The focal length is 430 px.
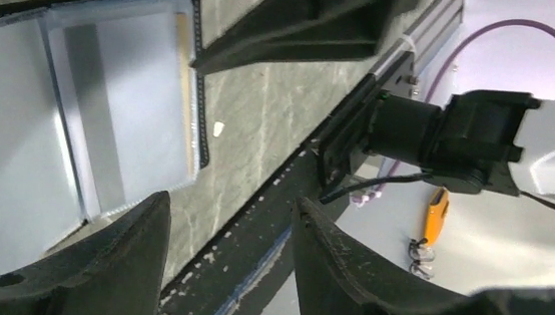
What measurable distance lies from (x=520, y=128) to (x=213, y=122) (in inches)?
9.69

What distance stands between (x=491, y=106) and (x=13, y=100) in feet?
1.161

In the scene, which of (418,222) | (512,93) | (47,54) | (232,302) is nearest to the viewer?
(47,54)

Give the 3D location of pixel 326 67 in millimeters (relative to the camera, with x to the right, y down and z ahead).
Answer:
(40, -75, 363)

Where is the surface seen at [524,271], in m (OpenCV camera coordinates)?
(0.528, 0.244, 0.960)

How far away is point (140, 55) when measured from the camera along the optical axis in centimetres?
18.5

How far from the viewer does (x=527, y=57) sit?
616mm

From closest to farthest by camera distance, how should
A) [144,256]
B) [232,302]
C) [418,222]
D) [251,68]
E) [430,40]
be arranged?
1. [144,256]
2. [251,68]
3. [232,302]
4. [430,40]
5. [418,222]

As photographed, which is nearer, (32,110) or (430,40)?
(32,110)

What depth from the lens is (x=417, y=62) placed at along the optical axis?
0.538 m

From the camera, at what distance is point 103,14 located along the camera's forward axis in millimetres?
171

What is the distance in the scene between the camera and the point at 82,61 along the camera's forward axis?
0.165 meters

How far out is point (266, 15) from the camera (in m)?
0.149

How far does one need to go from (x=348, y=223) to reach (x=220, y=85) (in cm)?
29.3

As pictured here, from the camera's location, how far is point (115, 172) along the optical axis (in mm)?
192

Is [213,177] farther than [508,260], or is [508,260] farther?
[508,260]

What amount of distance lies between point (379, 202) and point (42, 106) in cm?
48.5

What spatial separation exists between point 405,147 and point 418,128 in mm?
22

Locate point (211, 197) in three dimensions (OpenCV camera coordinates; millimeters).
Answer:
(-44, 27, 289)

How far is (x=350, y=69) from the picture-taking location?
0.401m

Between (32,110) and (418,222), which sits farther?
(418,222)

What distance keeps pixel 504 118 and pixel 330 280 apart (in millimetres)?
335

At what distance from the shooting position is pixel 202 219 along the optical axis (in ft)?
0.942
